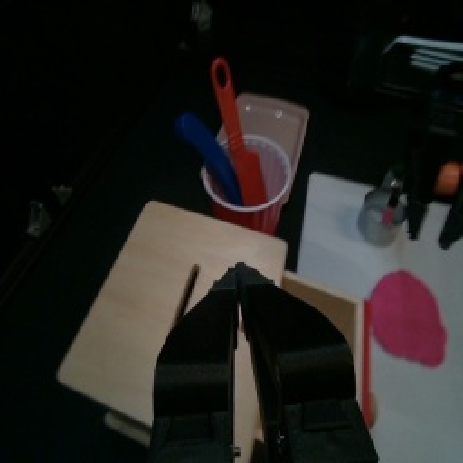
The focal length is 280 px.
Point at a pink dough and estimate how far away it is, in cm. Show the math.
Location: (406, 317)
Edge pixels: (373, 319), (440, 319)
Size in pixels = 440 - 373 = 67 px
Real size ≈ 8.8 cm
Depth = focal length * real size / size in pixels = 280 * 8.8 / 67 = 36.8 cm
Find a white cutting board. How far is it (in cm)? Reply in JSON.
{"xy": [420, 409], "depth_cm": 31.2}
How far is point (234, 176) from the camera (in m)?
0.35
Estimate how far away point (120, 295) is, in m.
0.24
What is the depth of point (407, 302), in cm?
37.9
